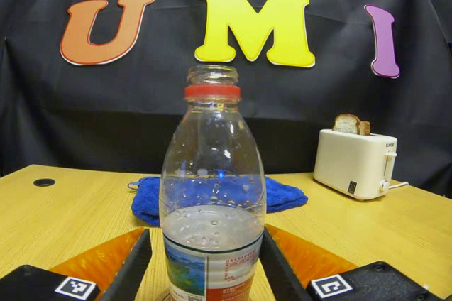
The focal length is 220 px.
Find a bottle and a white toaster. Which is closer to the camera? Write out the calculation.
Bottle: at (213, 182), depth ≈ 10.1 cm
White toaster: at (355, 157), depth ≈ 41.7 cm
Depths: 10.1 < 41.7
Answer: bottle
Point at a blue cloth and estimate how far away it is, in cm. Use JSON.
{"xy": [286, 198], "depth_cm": 39.0}
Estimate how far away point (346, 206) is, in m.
0.376
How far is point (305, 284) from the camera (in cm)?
7.6
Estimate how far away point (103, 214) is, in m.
0.324
